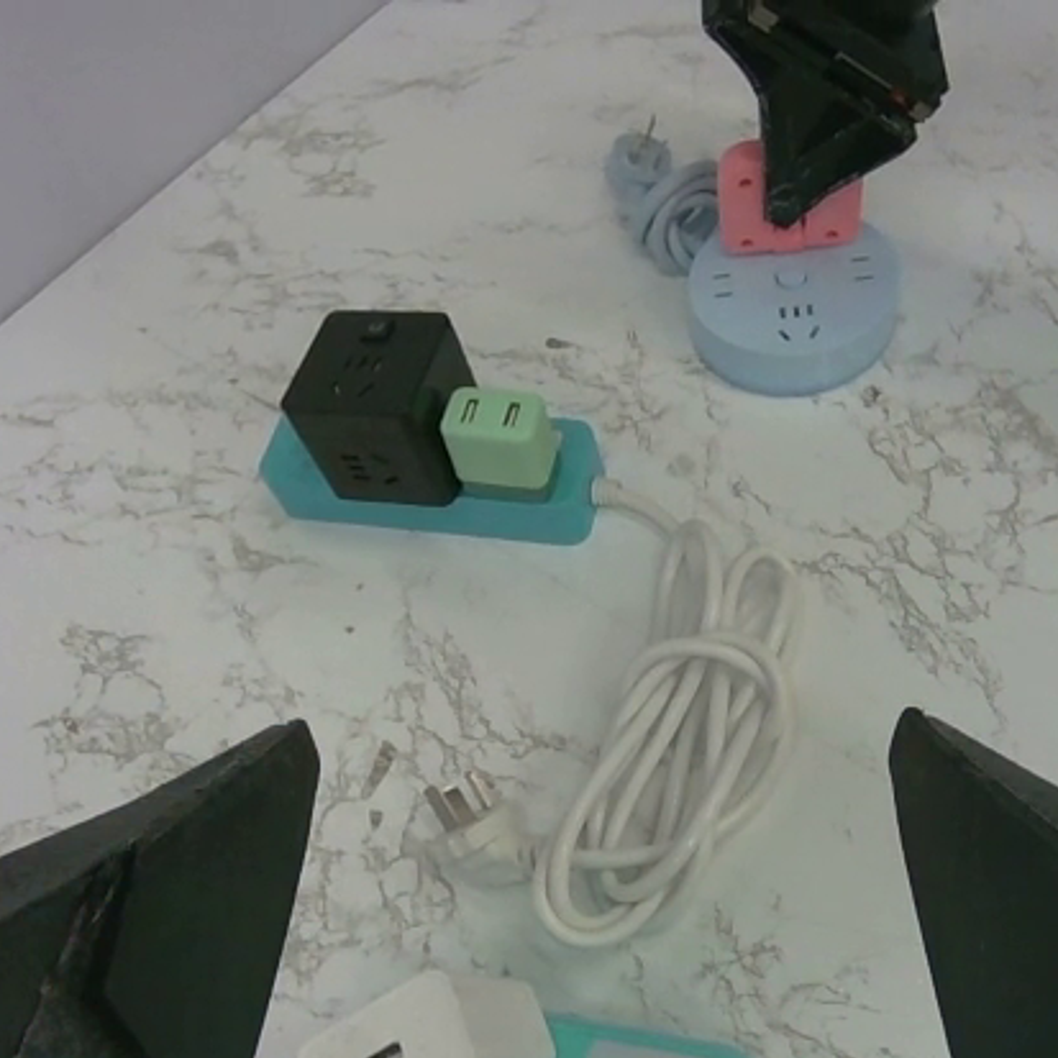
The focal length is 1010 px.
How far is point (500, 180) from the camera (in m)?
0.595
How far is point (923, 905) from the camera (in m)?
0.135
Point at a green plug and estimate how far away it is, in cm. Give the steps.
Position in the image: (498, 434)
Opposite edges: (445, 438), (557, 447)
Size in pixels = sqrt((557 - 445)^2 + (447 - 438)^2) = 112 px
Physical size: about 4.6 cm
Distance from the camera = focal length * physical size / size in pixels = 1010 * 4.6 / 112 = 41.5 cm
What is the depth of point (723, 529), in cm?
45.4
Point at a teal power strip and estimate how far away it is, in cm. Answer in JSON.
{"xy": [559, 518], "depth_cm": 44.3}
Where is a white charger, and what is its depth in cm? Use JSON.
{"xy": [439, 1049], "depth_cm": 27.5}
